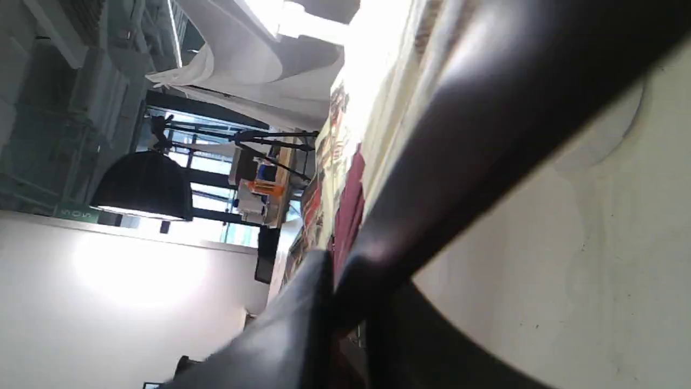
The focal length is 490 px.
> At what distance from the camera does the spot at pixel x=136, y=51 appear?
approx. 582 cm
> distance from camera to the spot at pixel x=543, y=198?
approx. 54 cm
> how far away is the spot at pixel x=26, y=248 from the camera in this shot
approx. 362 cm
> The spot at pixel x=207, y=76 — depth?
approx. 263 cm
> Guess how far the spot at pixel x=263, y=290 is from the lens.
approx. 371 cm
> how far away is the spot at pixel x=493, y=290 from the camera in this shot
approx. 62 cm
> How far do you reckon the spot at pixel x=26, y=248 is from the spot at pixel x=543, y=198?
approx. 400 cm
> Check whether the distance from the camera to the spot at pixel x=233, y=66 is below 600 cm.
yes
